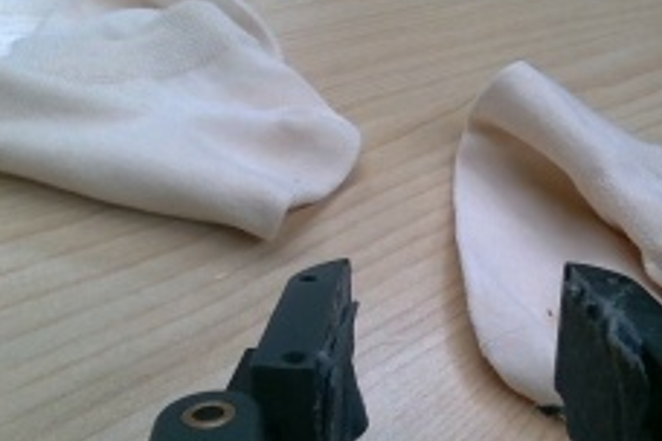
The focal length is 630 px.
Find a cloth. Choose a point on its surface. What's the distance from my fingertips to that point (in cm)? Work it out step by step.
Where the fingertips would meet: at (448, 346), depth ≈ 11.4 cm
Cloth: at (143, 108), depth ≈ 16.4 cm
Ahead = object depth - fingertip depth = 16.4 - 11.4 = 5.0 cm
Right of the fingertips ≈ -7.5 cm
Down from the fingertips ≈ -5.9 cm
Distance = √(ahead² + right² + down²) = √(5.0² + (-7.5)² + (-5.9)²) = 10.8 cm
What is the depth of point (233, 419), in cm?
7.0
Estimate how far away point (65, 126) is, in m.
0.151
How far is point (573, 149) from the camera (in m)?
0.183
